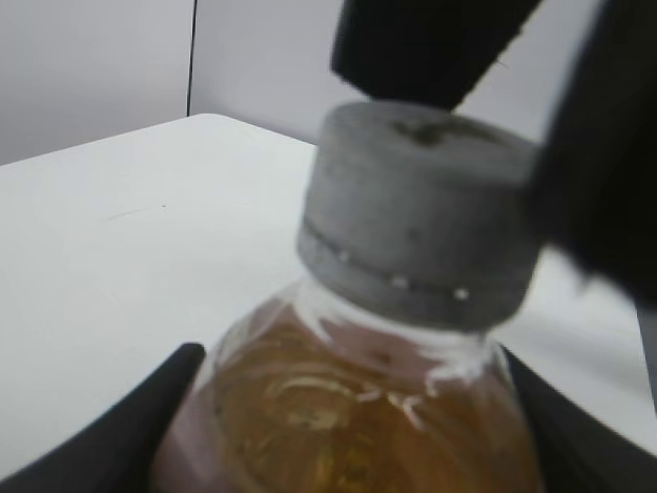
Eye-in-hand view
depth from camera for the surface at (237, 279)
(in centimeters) 40.7cm
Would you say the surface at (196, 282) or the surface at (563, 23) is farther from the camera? The surface at (563, 23)
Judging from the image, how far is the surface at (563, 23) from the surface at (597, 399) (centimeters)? 40.4cm
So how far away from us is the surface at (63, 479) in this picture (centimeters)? 7.1cm
